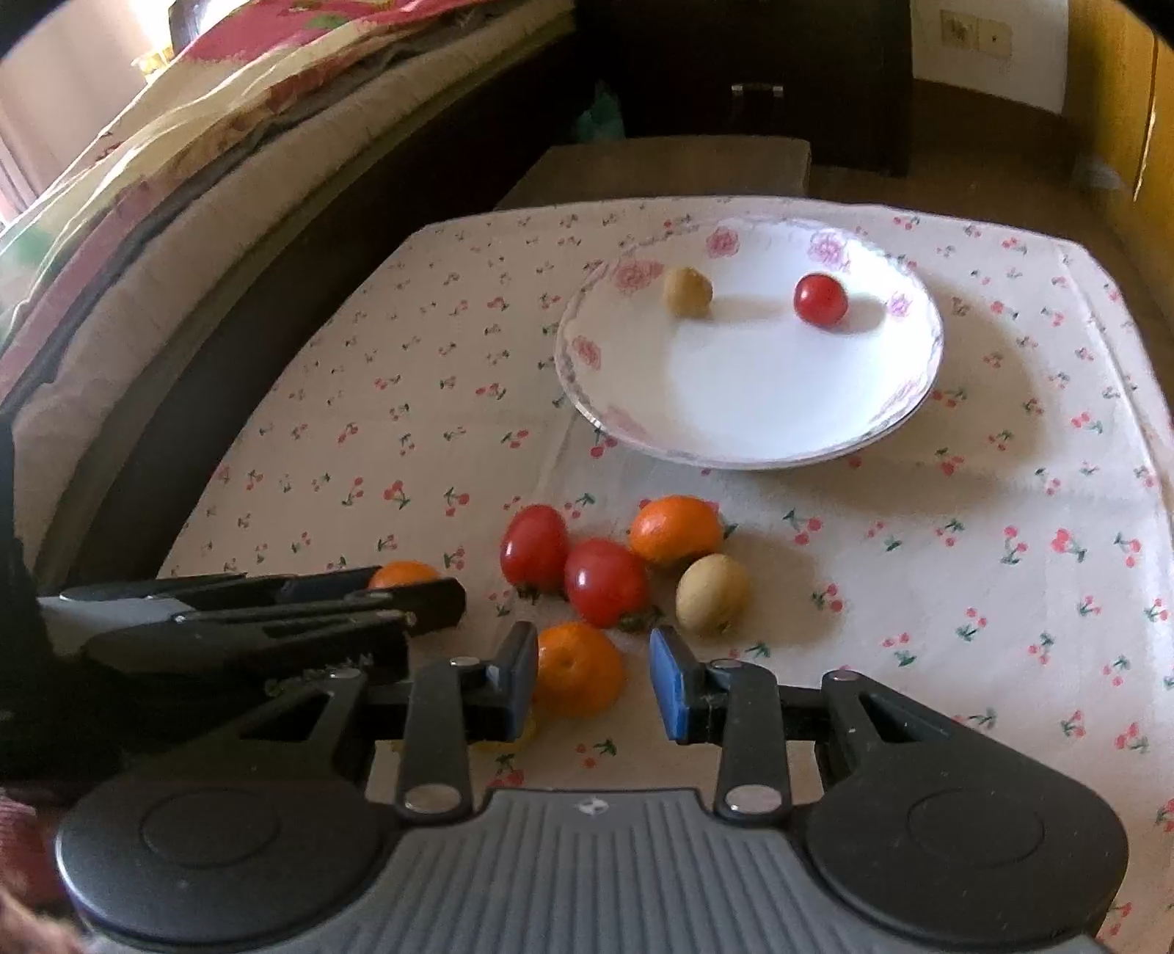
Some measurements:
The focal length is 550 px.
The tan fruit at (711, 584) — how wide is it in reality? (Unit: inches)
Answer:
About 1.0 in, judging by the image.
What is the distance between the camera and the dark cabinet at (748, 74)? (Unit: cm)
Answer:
Estimated at 69.8 cm.
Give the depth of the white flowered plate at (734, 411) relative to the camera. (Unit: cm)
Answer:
Around 24.4 cm.
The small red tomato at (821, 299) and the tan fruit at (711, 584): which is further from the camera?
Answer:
the small red tomato
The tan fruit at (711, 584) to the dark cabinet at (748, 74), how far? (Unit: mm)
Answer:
Straight line: 963 mm.
